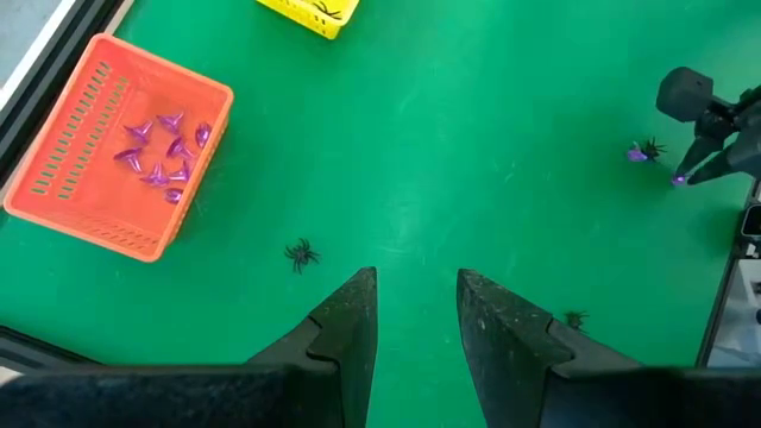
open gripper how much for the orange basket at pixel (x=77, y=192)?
Approximately 118 millimeters.

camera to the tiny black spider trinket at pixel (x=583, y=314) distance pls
About 425 millimeters from the camera.

